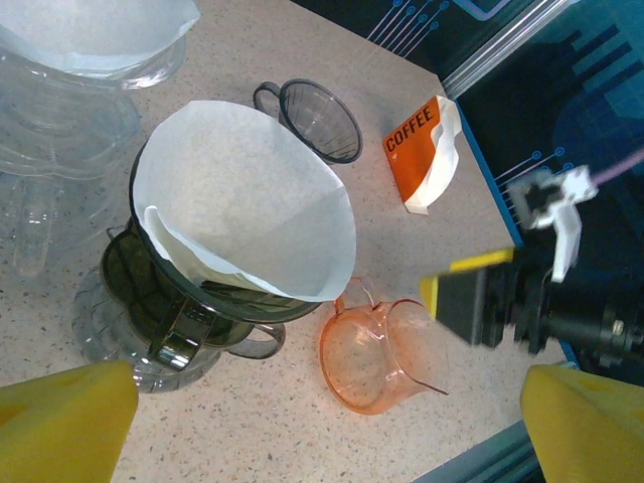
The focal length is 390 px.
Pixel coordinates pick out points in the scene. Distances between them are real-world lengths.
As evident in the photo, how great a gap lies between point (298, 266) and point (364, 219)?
1.045ft

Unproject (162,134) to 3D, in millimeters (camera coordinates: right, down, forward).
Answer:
(-64, -43, 157)

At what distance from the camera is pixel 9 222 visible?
27.0 centimetres

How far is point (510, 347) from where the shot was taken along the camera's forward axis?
0.58m

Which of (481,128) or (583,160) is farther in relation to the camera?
(481,128)

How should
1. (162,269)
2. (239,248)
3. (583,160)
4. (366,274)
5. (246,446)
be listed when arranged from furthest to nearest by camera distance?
(583,160) > (366,274) > (246,446) > (239,248) > (162,269)

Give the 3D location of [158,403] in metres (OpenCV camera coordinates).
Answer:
(-0.117, 0.116, 0.277)

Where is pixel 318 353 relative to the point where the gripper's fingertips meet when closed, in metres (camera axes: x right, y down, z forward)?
(-0.005, 0.074, 0.284)

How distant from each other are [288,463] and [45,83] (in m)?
0.30

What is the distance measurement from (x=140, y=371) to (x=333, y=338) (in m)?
0.19

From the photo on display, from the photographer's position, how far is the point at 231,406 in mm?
307

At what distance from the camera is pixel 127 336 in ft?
0.82

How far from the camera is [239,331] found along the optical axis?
22.7 cm

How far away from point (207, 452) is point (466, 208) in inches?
22.71

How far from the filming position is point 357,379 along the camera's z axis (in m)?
0.39

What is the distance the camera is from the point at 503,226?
761 mm

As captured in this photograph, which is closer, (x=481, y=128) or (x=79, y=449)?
(x=79, y=449)

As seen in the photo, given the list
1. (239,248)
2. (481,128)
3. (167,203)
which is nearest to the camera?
(167,203)

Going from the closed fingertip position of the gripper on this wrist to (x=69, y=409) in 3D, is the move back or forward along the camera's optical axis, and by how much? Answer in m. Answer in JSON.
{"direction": "back", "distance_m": 0.022}

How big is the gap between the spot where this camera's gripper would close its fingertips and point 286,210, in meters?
0.13

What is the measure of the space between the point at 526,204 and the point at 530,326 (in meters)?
0.08

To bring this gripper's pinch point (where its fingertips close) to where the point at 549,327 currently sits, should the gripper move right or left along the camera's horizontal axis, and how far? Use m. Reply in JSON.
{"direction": "right", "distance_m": 0.158}

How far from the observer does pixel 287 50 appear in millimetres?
575

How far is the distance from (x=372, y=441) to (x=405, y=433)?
0.150 ft

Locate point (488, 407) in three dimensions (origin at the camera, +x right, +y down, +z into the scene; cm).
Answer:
(21.1, 21.1, 49.3)

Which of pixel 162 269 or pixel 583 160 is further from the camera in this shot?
pixel 583 160

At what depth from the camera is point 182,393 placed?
28.9cm
